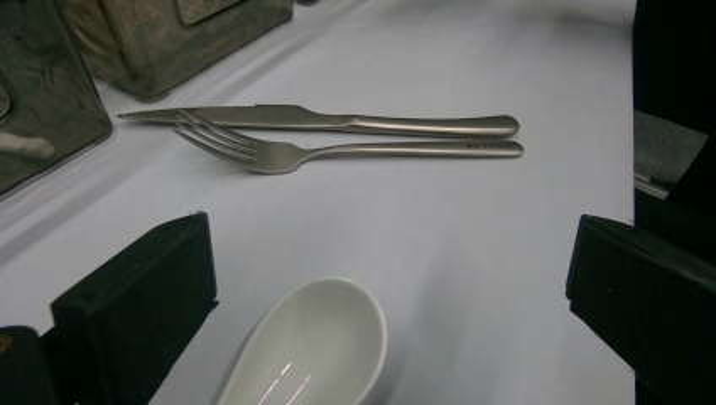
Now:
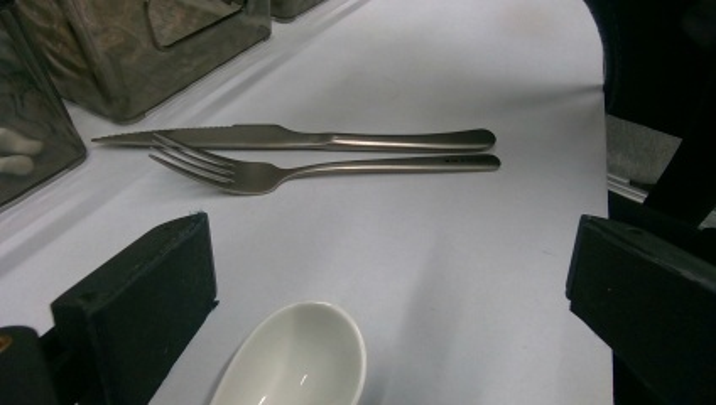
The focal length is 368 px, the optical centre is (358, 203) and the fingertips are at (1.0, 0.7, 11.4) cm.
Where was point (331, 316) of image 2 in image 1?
[351, 292]
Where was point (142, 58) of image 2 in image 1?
[168, 36]
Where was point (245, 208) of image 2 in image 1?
[265, 188]
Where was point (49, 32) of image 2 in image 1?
[80, 9]
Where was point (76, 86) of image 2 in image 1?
[104, 63]
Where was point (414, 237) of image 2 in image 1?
[434, 221]
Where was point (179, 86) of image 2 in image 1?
[202, 66]
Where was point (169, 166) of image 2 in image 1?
[194, 142]
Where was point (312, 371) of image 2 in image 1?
[329, 351]
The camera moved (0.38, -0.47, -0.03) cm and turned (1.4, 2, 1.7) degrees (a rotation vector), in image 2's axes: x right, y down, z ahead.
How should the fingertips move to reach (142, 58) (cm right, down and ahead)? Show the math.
In image 1: (168, 36)
Lens distortion: small
Corrected for the turn = (168, 36) rotated by (-1.4, -2, -1.7) degrees = (149, 50)
Parallax in y = 50 − 58 = -8 px, too small to triangulate
Estimated depth ≈ 20.4 cm
Right of the camera = (x − centre x) × depth / focal length = (142 − 358) × 20.4 / 368 = -12.0 cm
Down from the camera = (y − centre y) × depth / focal length = (58 − 203) × 20.4 / 368 = -8.0 cm
From the fingertips = (right, down, depth) − fingertips = (-12.0, -8.0, 20.4) − (1.0, 0.7, 11.4) = (-13.0, -8.7, 9.0) cm
Would closing now pinch that exact spot? no
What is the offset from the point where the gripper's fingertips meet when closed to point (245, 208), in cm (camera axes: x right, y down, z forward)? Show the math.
In image 1: (265, 188)
Lens distortion: small
Corrected for the turn = (265, 188) rotated by (-1.4, -2, -1.7) degrees = (251, 200)
Parallax in y = 200 − 208 = -8 px, too small to triangulate
Estimated depth ≈ 18.3 cm
Right of the camera = (x − centre x) × depth / focal length = (245 − 358) × 18.3 / 368 = -5.6 cm
Down from the camera = (y − centre y) × depth / focal length = (208 − 203) × 18.3 / 368 = 0.2 cm
From the fingertips = (right, down, depth) − fingertips = (-5.6, 0.2, 18.3) − (1.0, 0.7, 11.4) = (-6.6, -0.5, 6.9) cm
Would closing now pinch that exact spot? no
